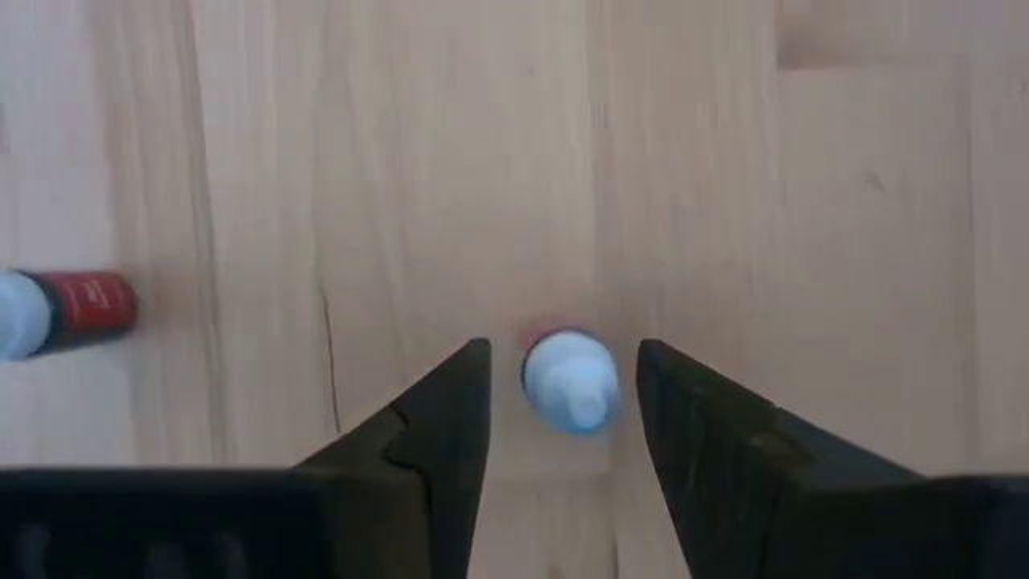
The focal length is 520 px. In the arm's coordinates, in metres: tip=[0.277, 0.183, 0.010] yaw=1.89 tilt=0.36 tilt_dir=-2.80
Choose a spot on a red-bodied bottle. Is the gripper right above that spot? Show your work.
Red-bodied bottle: pixel (65, 311)
Spot straight below the gripper: (563, 379)
Gap right in the image ≈ -0.100 m
Gap up in the image ≈ 0.014 m
Image right, in the arm's axes = (cos(yaw), sin(yaw)) = (cos(1.89), sin(1.89)) = (-0.314, 0.949)
Image up, in the arm's axes = (-sin(yaw), cos(yaw)) = (-0.949, -0.314)
Move = gap right × image right + gap up × image up = -0.100 × (-0.314, 0.949) + 0.014 × (-0.949, -0.314) = (0.018, -0.099) m
New position = tip + move = (0.277, 0.183) + (0.018, -0.099) = (0.295, 0.084) m
Distance to move = √(0.018² + (-0.099)²) = 0.101 m
Lined up (within 0.02 m)? 0.101 ≥ 0.02, so no
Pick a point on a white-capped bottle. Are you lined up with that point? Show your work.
White-capped bottle: pixel (566, 381)
Spot straight below the gripper: (563, 379)
Gap right in the image ≈ 0.000 m
Gap up in the image ≈ 0.001 m
Image right, in the arm's axes = (cos(yaw), sin(yaw)) = (cos(1.89), sin(1.89)) = (-0.314, 0.949)
Image up, in the arm's axes = (-sin(yaw), cos(yaw)) = (-0.949, -0.314)
Move = gap right × image right + gap up × image up = 0.000 × (-0.314, 0.949) + 0.001 × (-0.949, -0.314) = (-0.001, 0.000) m
New position = tip + move = (0.277, 0.183) + (-0.001, 0.000) = (0.276, 0.183) m
Distance to move = √((-0.001)² + 0.000²) = 0.001 m
Lined up (within 0.02 m)? 0.001 < 0.02, so yes
